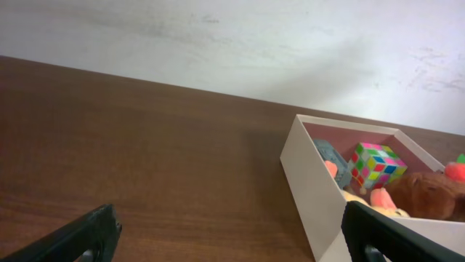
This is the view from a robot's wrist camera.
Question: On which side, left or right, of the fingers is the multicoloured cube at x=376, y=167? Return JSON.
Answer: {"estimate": "right"}

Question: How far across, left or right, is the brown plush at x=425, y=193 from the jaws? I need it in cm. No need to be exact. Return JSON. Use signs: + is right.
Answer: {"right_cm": 22}

